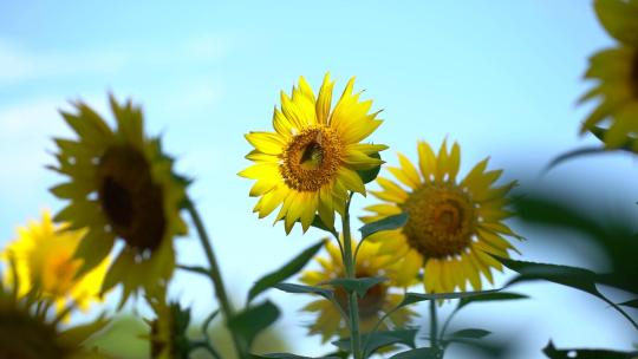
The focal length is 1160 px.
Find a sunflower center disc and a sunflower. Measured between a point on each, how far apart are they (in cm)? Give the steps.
Sunflower center disc: at (131, 197), depth ≈ 99.5 cm
Sunflower: at (119, 197), depth ≈ 101.7 cm
Offset across the image ≈ 1.4 cm
Depth offset = 101.7 - 99.5 = 2.2 cm
Total distance = sqrt(offset across the image^2 + depth offset^2) = sqrt(1.4^2 + 2.2^2) = 2.6 cm
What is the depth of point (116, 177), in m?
1.010
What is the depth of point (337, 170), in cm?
107.9
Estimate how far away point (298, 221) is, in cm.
109.2
